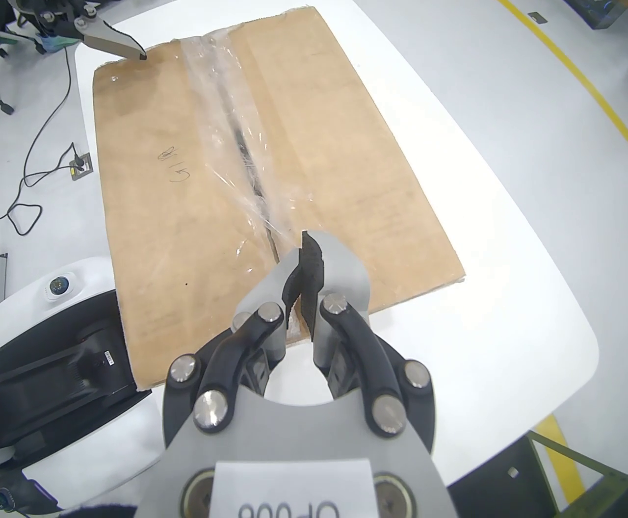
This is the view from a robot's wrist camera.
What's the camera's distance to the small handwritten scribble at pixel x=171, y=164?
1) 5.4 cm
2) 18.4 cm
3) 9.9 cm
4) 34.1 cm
2) 18.4 cm
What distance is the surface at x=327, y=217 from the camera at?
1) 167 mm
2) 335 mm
1) 167 mm
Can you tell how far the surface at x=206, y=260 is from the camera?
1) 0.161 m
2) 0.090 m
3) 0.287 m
1) 0.161 m
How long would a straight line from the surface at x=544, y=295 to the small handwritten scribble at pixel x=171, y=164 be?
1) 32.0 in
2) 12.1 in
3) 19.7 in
3) 19.7 in
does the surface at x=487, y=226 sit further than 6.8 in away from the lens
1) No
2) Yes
2) Yes
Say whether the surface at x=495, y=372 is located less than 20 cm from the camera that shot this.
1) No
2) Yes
1) No
